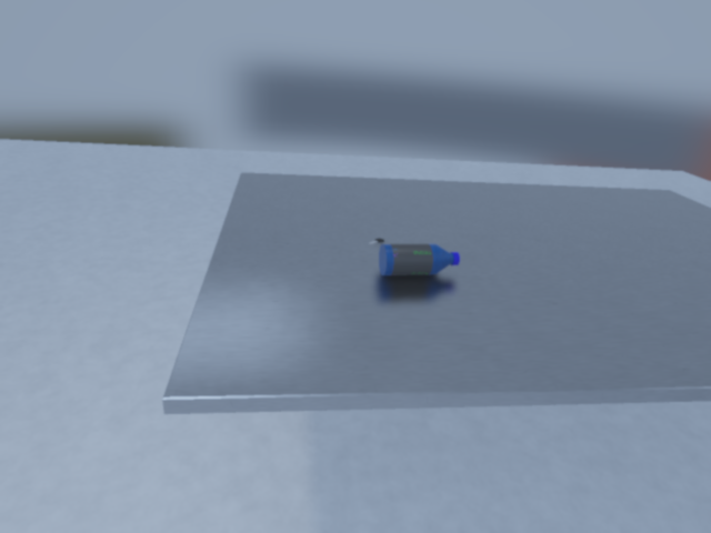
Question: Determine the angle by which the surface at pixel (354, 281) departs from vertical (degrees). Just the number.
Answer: 90

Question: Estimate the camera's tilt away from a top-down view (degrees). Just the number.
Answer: 65

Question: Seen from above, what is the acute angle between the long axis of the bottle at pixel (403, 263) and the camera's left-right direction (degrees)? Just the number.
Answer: 11

